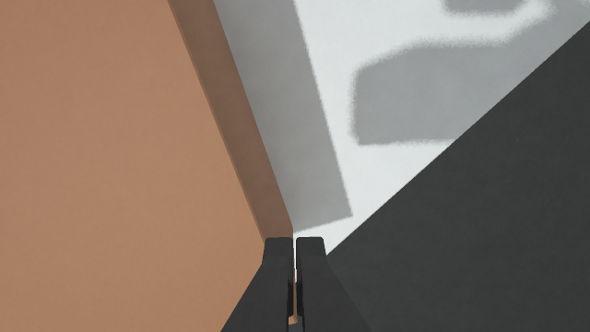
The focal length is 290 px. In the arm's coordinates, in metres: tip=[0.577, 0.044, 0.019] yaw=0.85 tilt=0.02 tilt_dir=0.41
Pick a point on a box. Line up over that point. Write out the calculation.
Box: pixel (127, 169)
Spot straight below the gripper: (290, 159)
Error right in the picture: about -0.068 m
Error up in the picture: about 0.026 m (measured parallel to the ground, though from here the point appears below the landing spot)
Picture right, in the arm's axes = (cos(yaw), sin(yaw)) = (cos(0.85), sin(0.85)) = (0.660, 0.751)
Picture up, in the arm's axes = (-sin(yaw), cos(yaw)) = (-0.751, 0.660)
Move = error right * picture right + error up * picture up = -0.068 * (0.660, 0.751) + 0.026 * (-0.751, 0.660) = (-0.064, -0.034) m
Goal = tip + move = (0.577, 0.044) + (-0.064, -0.034) = (0.513, 0.010) m
Distance to move = sqrt((-0.064)^2 + (-0.034)^2) = 0.072 m
Lined up to begin with (within 0.02 m)? 0.072 >= 0.02, so no
